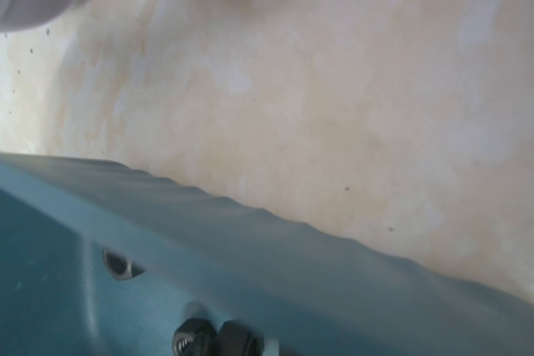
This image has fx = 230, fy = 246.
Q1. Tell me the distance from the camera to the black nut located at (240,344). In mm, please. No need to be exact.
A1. 91 millimeters

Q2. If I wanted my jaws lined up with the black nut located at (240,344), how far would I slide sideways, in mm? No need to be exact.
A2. 3 millimeters to the left

